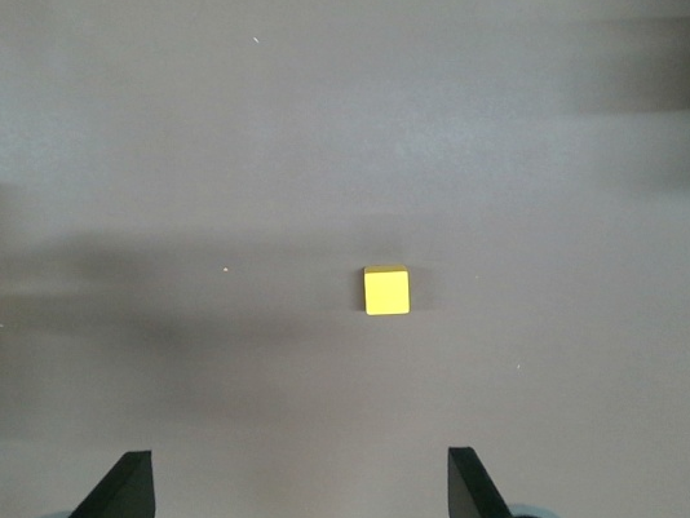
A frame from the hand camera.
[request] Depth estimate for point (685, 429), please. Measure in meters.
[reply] It's roughly 0.634 m from the lens.
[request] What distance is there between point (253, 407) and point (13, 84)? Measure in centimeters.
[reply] Roughly 49.5 cm.
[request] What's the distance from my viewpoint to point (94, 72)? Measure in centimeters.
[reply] 59.0 cm from the camera.
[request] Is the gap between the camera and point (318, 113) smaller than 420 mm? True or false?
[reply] false
